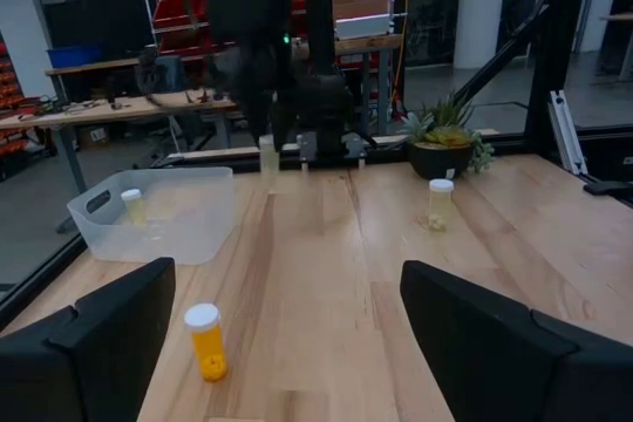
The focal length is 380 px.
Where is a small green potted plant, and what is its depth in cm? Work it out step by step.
Position in the image: (448, 148)
Edge pixels: (428, 106), (459, 173)
Apparent span = √((459 - 428)² + (173 - 106)²) = 74 px
Physical span ≈ 12.5 cm
Depth = focal length × physical span / apparent span = 380 × 12.5 / 74 = 64.2 cm
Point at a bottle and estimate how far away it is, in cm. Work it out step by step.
Position in the image: (203, 314)
Edge pixels: (194, 346), (222, 338)
Apparent span = √((222 - 194)² + (346 - 338)²) = 29 px
Physical span ≈ 2.2 cm
Depth = focal length × physical span / apparent span = 380 × 2.2 / 29 = 28.8 cm
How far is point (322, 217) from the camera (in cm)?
55.0
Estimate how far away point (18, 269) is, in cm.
229.0
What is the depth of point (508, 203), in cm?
52.0
